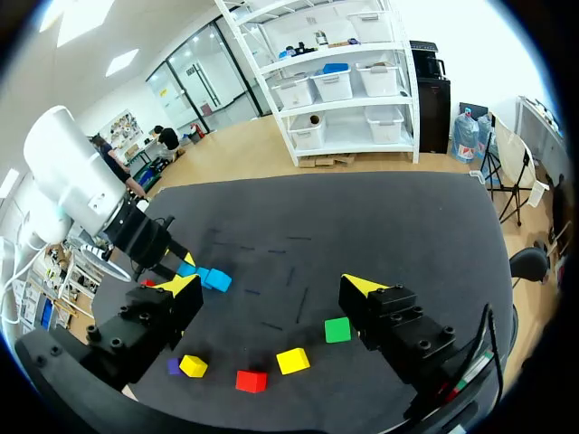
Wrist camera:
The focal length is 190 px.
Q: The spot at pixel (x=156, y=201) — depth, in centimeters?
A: Approximately 75.2 centimeters.
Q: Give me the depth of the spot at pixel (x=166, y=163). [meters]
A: I'd estimate 3.538 meters.
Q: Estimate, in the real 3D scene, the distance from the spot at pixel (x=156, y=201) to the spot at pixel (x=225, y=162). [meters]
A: The distance is about 1.843 meters.
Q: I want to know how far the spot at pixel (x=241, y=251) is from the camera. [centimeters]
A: It's about 37.4 centimeters away.
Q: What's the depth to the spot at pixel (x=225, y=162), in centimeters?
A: 248.3 centimeters from the camera.
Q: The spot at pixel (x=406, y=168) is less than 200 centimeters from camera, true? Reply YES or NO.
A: YES.
